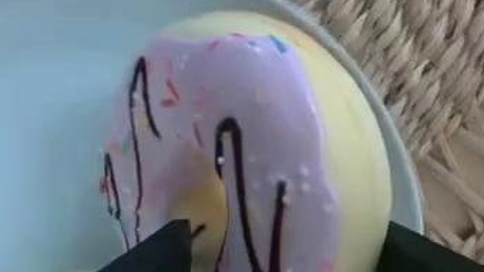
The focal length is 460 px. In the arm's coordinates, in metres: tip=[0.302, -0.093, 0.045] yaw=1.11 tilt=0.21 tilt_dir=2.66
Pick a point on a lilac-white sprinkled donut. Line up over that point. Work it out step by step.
Lilac-white sprinkled donut: at (245, 153)
Spot straight below the gripper: (289, 244)
Error right in the picture ≈ -0.010 m
Error up in the picture ≈ 0.023 m
Picture right, in the arm's axes = (cos(yaw), sin(yaw)) = (cos(1.11), sin(1.11)) = (0.445, 0.896)
Picture up, in the arm's axes = (-sin(yaw), cos(yaw)) = (-0.896, 0.445)
Move = error right × picture right + error up × picture up = -0.010 × (0.445, 0.896) + 0.023 × (-0.896, 0.445) = (-0.025, 0.001) m
New position = tip + move = (0.302, -0.093) + (-0.025, 0.001) = (0.277, -0.092) m
Length of the move = √((-0.025)² + 0.001²) = 0.025 m
Already lined up (within 0.02 m)? 0.025 ≥ 0.02, so no
